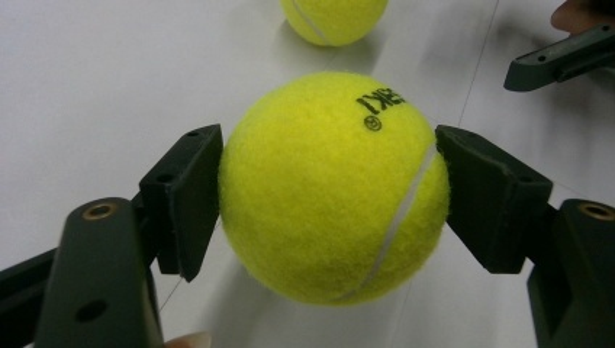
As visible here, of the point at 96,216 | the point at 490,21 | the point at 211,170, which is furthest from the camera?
the point at 490,21

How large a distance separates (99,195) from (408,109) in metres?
0.134

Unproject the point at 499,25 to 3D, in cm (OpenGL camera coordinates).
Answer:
(16.2, 12.4, -25.9)

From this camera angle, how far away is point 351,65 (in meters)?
0.206

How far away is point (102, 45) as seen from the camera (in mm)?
178

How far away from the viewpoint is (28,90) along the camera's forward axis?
156 mm

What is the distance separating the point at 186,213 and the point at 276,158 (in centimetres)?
2.6

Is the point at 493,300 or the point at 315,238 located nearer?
the point at 315,238

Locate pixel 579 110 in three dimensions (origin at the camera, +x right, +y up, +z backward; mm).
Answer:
(202, 46, -230)

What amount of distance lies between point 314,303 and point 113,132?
5.13 inches

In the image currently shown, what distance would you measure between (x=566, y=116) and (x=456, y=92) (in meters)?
0.087

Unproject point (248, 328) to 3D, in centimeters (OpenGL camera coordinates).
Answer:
(-2.3, -6.2, -12.5)

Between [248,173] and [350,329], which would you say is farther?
[350,329]

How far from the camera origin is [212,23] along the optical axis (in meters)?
0.202

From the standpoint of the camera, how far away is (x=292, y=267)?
8.1 centimetres

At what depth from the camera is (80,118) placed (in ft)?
0.506

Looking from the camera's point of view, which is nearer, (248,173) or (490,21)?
(248,173)

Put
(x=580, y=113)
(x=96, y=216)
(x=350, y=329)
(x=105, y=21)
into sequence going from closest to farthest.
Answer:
(x=96, y=216) < (x=350, y=329) < (x=105, y=21) < (x=580, y=113)

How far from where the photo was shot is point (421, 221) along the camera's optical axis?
0.265 feet

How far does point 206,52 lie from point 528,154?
21.2 cm

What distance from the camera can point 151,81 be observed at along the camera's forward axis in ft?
0.564

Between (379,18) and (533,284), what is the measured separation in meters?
0.161

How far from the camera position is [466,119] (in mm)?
203
